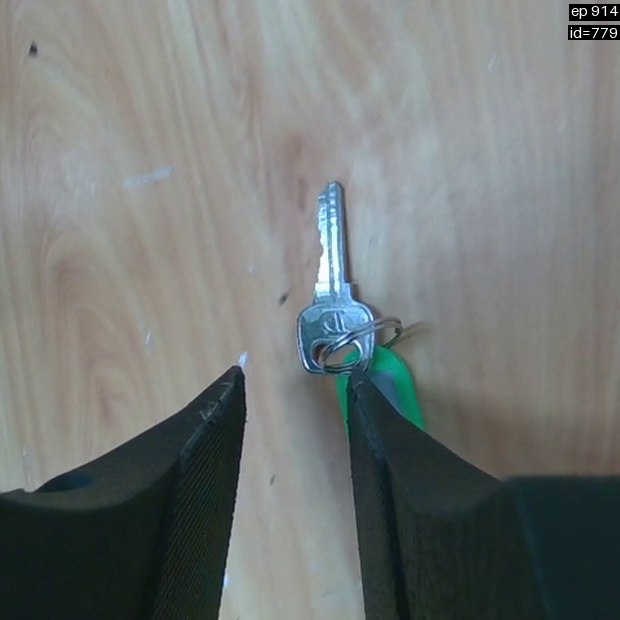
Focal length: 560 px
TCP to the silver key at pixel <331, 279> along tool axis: 2.4 cm.
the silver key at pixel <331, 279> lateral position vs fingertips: Right: 1.0 cm.
